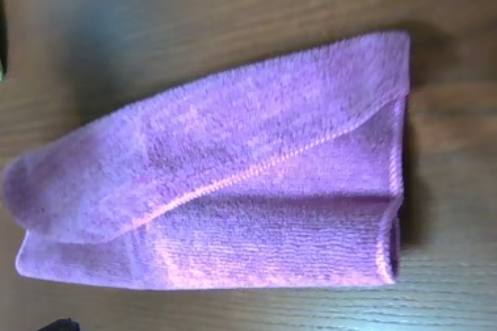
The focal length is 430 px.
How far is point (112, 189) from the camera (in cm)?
25.4
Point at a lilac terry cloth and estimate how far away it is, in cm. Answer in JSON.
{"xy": [227, 187], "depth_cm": 23.0}
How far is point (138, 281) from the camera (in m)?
0.259
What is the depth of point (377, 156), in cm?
19.8
